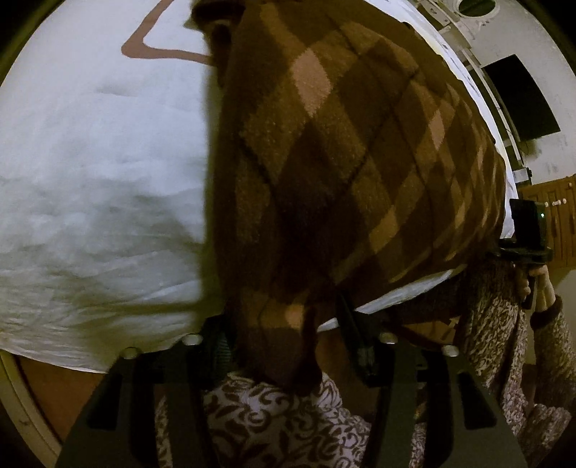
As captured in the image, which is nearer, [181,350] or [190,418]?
[190,418]

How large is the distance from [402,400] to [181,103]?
4.21 inches

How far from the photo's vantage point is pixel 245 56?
0.159ft

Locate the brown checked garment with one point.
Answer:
[360, 162]

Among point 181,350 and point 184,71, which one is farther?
point 181,350

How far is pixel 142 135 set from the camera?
0.045 m

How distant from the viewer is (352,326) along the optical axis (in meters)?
0.088

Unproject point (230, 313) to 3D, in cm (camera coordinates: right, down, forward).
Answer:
(-2.5, 3.1, 8.8)

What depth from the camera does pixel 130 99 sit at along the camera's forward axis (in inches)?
1.55

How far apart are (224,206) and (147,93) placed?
4.5cm

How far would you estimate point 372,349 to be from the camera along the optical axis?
0.243 ft

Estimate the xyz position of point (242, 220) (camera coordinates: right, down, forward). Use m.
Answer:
(-0.015, -0.007, 0.072)

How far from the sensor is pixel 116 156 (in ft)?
0.137

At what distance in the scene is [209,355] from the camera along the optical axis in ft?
0.236

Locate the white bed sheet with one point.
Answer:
(100,180)

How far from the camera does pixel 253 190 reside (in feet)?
0.226

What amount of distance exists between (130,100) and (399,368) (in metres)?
0.116
